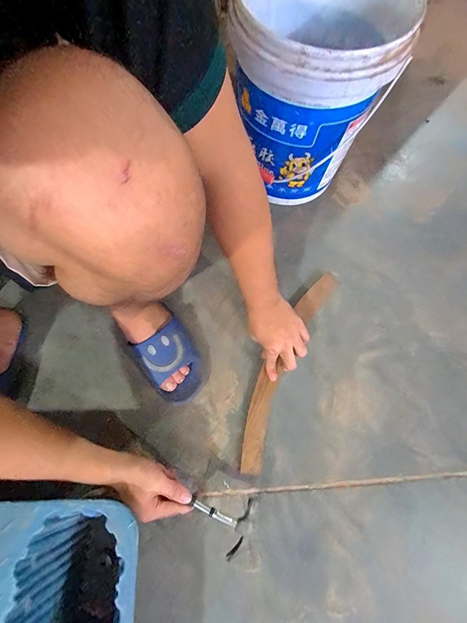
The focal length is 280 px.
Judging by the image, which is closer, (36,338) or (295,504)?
(295,504)

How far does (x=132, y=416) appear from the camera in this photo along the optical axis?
0.56m

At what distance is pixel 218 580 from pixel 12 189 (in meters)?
0.64

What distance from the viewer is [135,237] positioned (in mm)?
164

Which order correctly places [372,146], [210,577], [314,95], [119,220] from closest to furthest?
1. [119,220]
2. [314,95]
3. [210,577]
4. [372,146]

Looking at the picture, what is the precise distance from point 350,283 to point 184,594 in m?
0.69

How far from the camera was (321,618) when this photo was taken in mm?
481

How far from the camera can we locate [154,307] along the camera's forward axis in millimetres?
560

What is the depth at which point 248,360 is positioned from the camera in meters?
0.60

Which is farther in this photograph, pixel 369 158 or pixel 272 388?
pixel 369 158

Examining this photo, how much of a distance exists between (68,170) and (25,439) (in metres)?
0.37

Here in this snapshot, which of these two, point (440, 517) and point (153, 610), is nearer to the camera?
point (153, 610)

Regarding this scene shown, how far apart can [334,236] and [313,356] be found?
313mm

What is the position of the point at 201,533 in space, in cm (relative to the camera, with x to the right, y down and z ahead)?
(-6.0, 40.8, 51.8)

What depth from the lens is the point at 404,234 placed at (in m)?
0.71

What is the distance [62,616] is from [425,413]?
2.343 ft

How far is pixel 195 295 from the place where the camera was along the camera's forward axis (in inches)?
25.00

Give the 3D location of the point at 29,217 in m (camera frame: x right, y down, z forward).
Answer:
(-0.109, -0.050, 0.150)

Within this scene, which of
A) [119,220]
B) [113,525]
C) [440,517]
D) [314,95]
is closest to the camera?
[119,220]

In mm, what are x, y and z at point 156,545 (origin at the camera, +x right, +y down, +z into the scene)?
(-139, 420, 505)

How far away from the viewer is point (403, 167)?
0.80 metres

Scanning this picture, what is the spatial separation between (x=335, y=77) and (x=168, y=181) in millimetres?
407

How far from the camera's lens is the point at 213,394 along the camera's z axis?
1.901 feet
